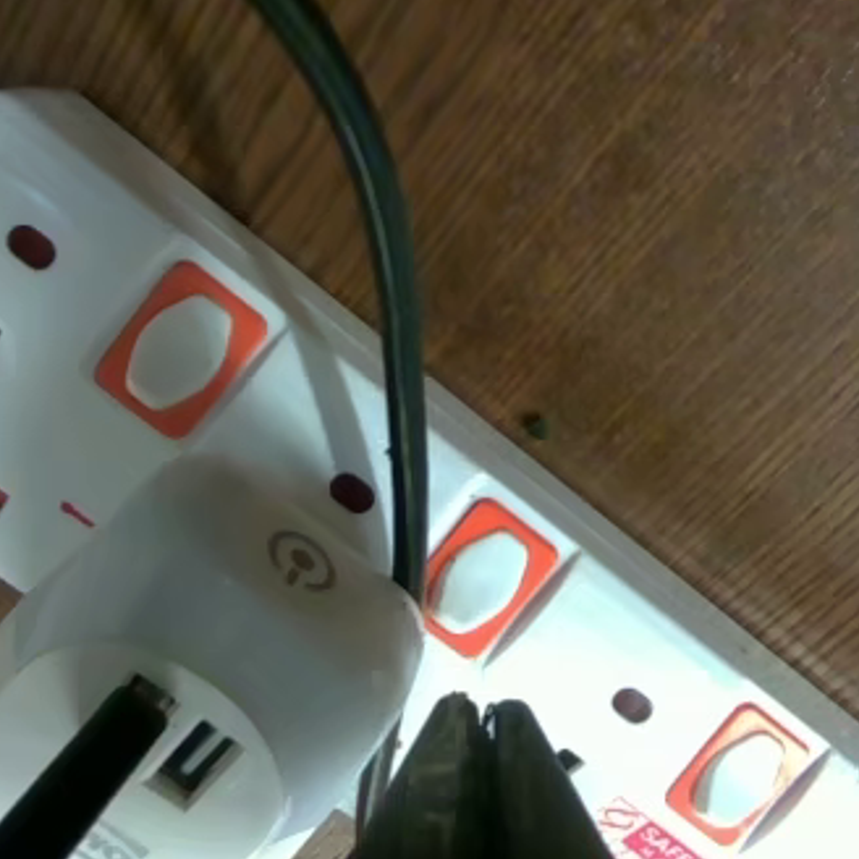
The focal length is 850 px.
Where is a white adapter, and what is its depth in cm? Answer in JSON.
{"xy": [216, 601], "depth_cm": 9.6}
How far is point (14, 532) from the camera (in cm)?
13.1
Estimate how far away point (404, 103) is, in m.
0.127
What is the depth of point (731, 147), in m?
0.124
